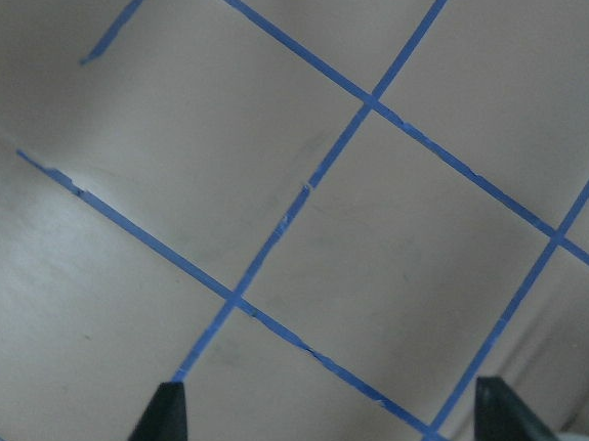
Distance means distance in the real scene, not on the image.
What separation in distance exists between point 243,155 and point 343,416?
27.5 cm

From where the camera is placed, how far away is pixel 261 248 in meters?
0.465

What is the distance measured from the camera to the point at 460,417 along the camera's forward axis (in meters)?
0.476

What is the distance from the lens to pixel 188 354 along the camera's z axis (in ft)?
1.507

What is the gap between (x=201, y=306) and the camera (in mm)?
461

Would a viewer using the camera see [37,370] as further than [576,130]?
No

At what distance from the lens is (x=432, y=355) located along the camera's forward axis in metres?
0.475

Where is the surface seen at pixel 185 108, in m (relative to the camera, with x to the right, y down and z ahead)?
(-0.105, -0.108, 0.461)

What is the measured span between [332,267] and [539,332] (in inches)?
8.68

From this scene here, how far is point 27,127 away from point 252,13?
9.55 inches

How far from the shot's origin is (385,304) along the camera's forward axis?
472mm

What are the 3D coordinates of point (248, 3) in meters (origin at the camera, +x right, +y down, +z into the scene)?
(-0.045, -0.213, 0.466)

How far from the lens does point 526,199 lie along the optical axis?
0.483 m

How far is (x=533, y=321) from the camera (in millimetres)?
482

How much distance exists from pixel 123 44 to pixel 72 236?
192mm

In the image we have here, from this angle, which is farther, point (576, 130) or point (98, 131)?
point (576, 130)

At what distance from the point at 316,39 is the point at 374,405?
0.367 m

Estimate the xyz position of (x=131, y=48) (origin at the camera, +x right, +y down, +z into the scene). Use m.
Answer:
(-0.157, -0.166, 0.458)

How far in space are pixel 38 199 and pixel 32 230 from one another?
0.101ft

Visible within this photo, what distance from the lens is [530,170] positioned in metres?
0.483
